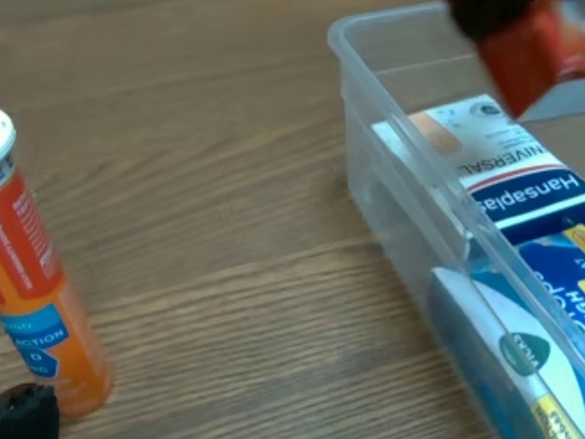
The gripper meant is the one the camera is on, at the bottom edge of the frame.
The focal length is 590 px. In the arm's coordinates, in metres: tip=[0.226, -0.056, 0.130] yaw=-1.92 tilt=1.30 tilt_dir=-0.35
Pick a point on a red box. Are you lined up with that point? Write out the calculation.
Red box: at (539, 47)
Going straight down, the gripper lands: below the image
Gap right in the image ~ 0.064 m
Gap up in the image ~ 0.125 m
Image right, in the arm's axes = (cos(yaw), sin(yaw)) = (cos(-1.92), sin(-1.92)) = (-0.342, -0.940)
Image up, in the arm's axes = (-sin(yaw), cos(yaw)) = (0.940, -0.342)
Move = gap right * image right + gap up * image up = 0.064 * (-0.342, -0.940) + 0.125 * (0.940, -0.342) = (0.096, -0.103) m
Target = tip + move = (0.226, -0.056) + (0.096, -0.103) = (0.322, -0.159) m
Distance to move = sqrt(0.096**2 + (-0.103)**2) = 0.141 m
Lined up (within 0.02 m)? 0.141 >= 0.02, so no
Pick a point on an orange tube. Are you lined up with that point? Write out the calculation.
Orange tube: at (0, 254)
Going straight down, the gripper lands: below the image
Gap right in the image ~ -0.102 m
Gap up in the image ~ 0.077 m
Image right, in the arm's axes = (cos(yaw), sin(yaw)) = (cos(-1.92), sin(-1.92)) = (-0.342, -0.940)
Image up, in the arm's axes = (-sin(yaw), cos(yaw)) = (0.940, -0.342)
Move = gap right * image right + gap up * image up = -0.102 * (-0.342, -0.940) + 0.077 * (0.940, -0.342) = (0.107, 0.070) m
Target = tip + move = (0.226, -0.056) + (0.107, 0.070) = (0.333, 0.014) m
Distance to move = sqrt(0.107**2 + 0.070**2) = 0.128 m
Lined up (within 0.02 m)? 0.128 >= 0.02, so no
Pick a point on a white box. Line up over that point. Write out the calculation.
White box: at (499, 171)
Going straight down, the gripper lands: below the image
Gap right in the image ~ 0.083 m
Gap up in the image ~ 0.185 m
Image right, in the arm's axes = (cos(yaw), sin(yaw)) = (cos(-1.92), sin(-1.92)) = (-0.342, -0.940)
Image up, in the arm's axes = (-sin(yaw), cos(yaw)) = (0.940, -0.342)
Move = gap right * image right + gap up * image up = 0.083 * (-0.342, -0.940) + 0.185 * (0.940, -0.342) = (0.146, -0.141) m
Target = tip + move = (0.226, -0.056) + (0.146, -0.141) = (0.372, -0.197) m
Distance to move = sqrt(0.146**2 + (-0.141)**2) = 0.203 m
Lined up before moving (within 0.02 m)? 0.203 >= 0.02, so no
